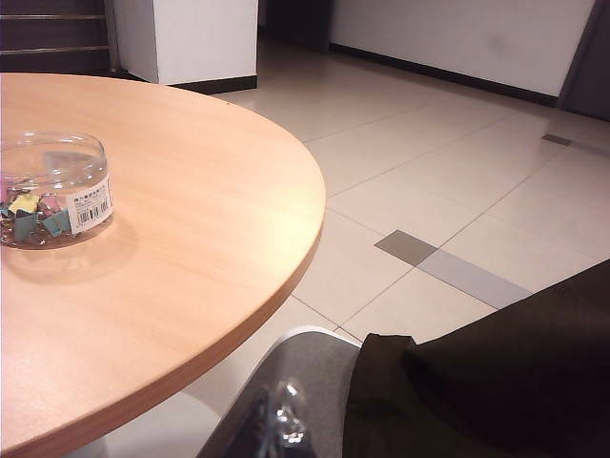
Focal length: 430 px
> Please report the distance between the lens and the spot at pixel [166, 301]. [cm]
about 32.7 centimeters
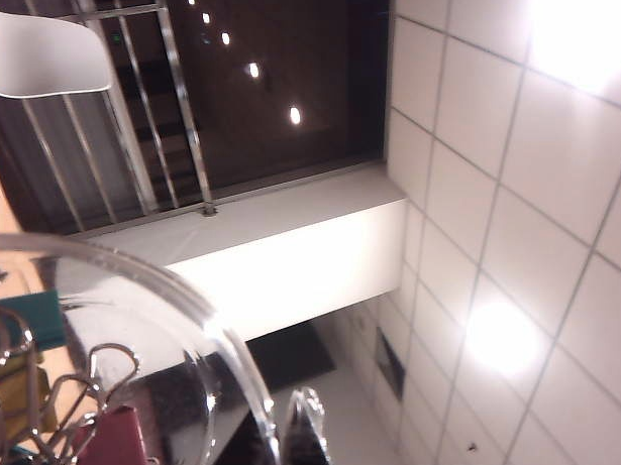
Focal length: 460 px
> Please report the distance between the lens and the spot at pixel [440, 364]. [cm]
about 322.2 centimeters
